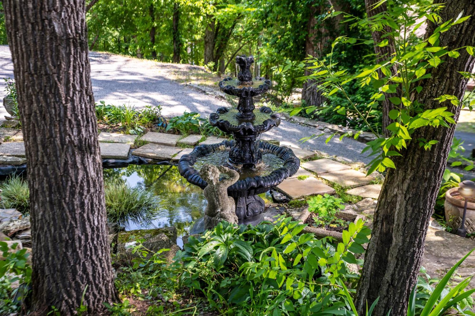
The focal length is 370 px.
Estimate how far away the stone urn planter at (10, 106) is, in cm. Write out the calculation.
Edge pixels: (6, 95), (11, 116)
Physical size ≈ 40.1 cm
Apparent size = √((11 − 6)² + (116 − 95)²) = 22 px
Depth = focal length × physical size ÷ apparent size = 370 × 40.1 ÷ 22 = 674.4 cm
